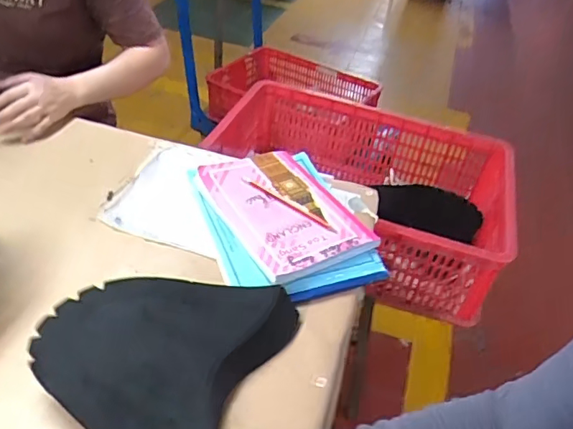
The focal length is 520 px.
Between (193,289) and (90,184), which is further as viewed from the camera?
(90,184)

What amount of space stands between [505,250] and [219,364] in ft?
1.813

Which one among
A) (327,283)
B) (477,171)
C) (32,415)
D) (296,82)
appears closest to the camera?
(32,415)

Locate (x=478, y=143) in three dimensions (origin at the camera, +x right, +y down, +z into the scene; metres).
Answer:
(0.432, -0.161, 1.166)

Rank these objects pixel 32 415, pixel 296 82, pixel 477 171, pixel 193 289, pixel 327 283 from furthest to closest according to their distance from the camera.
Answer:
1. pixel 296 82
2. pixel 477 171
3. pixel 327 283
4. pixel 193 289
5. pixel 32 415

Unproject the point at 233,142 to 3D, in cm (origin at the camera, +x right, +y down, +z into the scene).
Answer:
(-13.5, -18.5, 133.1)

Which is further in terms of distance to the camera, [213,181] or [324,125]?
[324,125]

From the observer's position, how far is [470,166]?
1.197 metres

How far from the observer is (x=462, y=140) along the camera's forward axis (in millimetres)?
1154

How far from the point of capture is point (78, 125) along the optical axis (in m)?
0.876

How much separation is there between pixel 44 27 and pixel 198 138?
4.388 ft

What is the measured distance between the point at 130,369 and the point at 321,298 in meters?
0.252

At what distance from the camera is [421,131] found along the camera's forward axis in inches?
46.27

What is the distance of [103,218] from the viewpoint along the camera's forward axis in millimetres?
737

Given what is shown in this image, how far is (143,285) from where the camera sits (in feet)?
1.978

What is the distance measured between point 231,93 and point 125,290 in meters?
1.825

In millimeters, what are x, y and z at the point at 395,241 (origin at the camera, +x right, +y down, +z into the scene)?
(191, 47, 910)

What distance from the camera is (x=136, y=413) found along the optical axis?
0.487 m

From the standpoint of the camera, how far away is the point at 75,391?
1.629ft

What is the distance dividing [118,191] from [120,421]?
40.1cm

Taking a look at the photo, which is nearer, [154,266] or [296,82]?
[154,266]

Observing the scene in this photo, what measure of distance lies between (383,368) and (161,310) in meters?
1.055

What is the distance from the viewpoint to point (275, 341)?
0.600m
